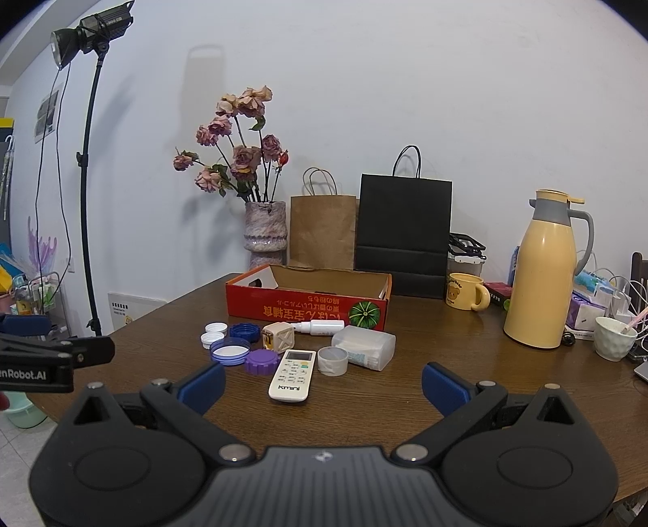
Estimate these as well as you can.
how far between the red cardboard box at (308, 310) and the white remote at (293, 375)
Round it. 21 centimetres
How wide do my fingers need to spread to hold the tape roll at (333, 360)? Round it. 4 centimetres
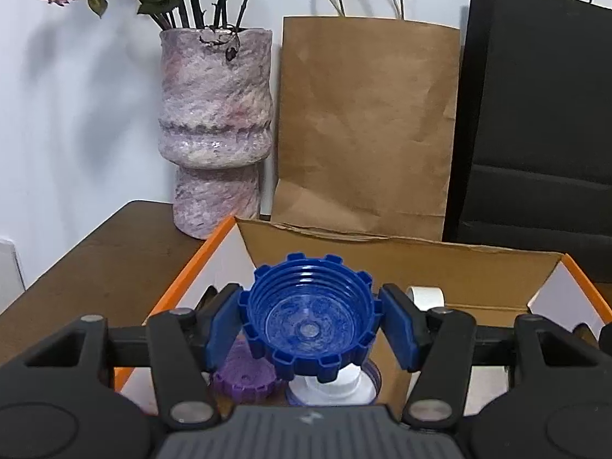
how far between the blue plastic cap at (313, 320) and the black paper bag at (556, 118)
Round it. 37 centimetres
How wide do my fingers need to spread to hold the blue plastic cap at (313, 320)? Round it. 5 centimetres
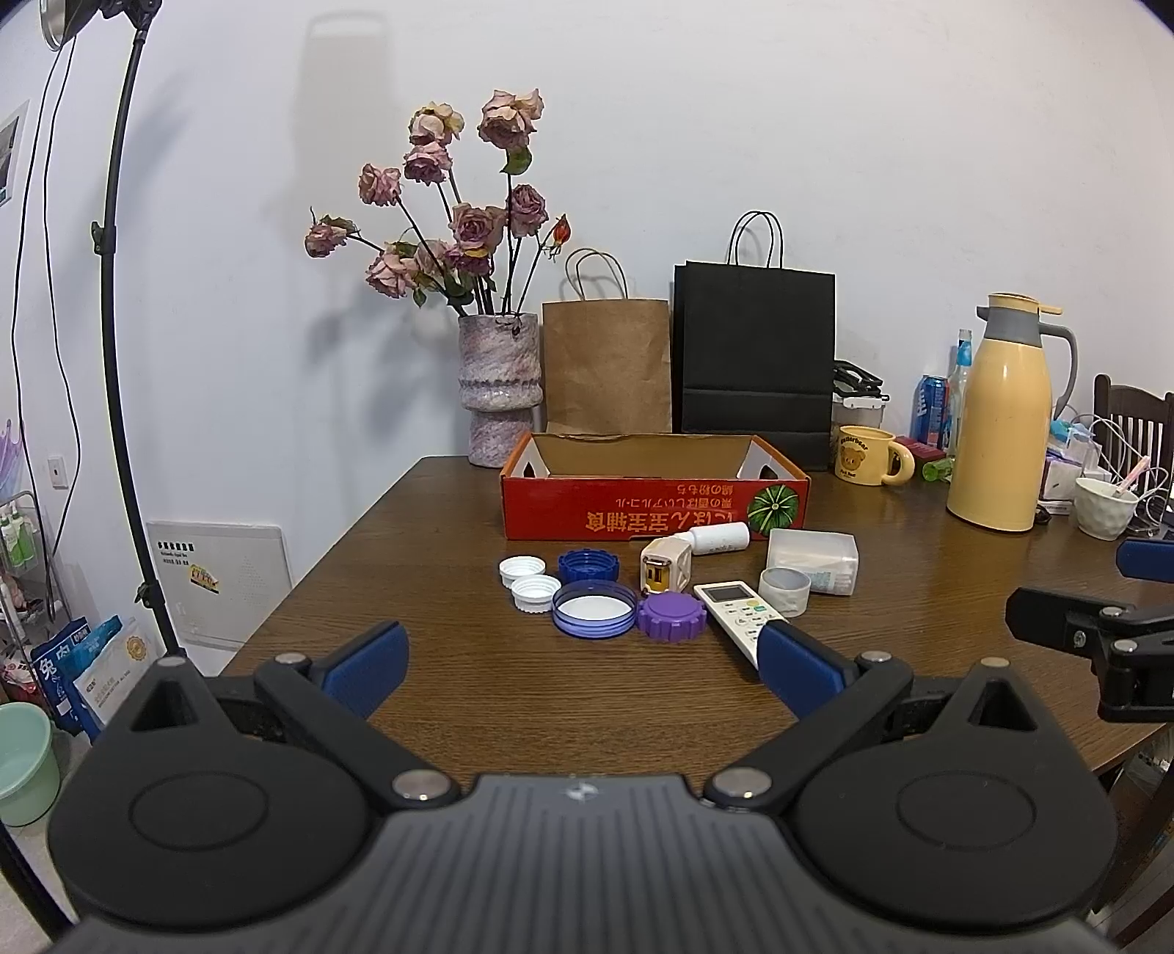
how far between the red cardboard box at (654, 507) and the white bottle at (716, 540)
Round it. 7 centimetres
